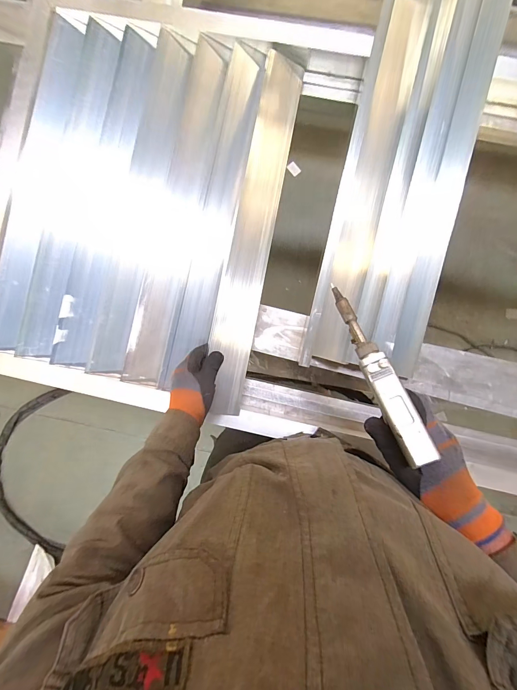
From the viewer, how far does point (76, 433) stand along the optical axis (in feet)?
4.870

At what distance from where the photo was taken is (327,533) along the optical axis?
0.263 meters

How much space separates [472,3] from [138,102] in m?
0.630

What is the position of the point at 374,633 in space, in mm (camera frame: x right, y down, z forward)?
(68, 169, 189)

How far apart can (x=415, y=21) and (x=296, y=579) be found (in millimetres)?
855

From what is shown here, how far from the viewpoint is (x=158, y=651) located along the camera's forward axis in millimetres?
191

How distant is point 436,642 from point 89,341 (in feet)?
2.213

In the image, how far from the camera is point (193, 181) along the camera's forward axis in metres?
0.648

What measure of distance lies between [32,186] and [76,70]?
25.2 cm

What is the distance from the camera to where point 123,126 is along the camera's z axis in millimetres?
652

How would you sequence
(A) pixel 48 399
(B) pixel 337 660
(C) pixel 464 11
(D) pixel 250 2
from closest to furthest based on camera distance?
(B) pixel 337 660
(C) pixel 464 11
(D) pixel 250 2
(A) pixel 48 399

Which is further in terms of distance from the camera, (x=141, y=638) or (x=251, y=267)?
(x=251, y=267)

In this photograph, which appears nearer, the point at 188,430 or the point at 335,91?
the point at 188,430

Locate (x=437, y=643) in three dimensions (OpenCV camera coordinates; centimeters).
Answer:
(10.4, 17.4, 18.8)

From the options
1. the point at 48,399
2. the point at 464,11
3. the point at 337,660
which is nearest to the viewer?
the point at 337,660

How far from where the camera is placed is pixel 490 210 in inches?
57.99

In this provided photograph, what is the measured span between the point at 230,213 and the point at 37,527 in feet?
5.506

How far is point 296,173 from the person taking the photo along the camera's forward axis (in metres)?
1.425

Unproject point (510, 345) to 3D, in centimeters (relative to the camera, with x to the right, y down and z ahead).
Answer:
(110.8, 0.3, 141.6)

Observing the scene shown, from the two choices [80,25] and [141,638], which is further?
[80,25]

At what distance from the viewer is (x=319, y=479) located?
0.976 ft

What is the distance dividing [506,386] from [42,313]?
94.2 cm

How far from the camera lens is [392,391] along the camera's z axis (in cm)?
37.2
